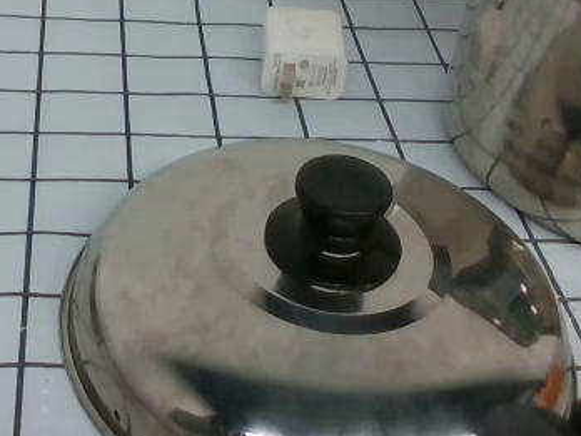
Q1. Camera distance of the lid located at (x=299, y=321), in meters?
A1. 0.363

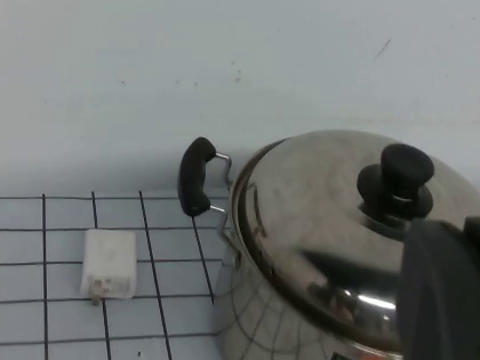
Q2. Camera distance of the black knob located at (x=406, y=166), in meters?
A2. 0.469

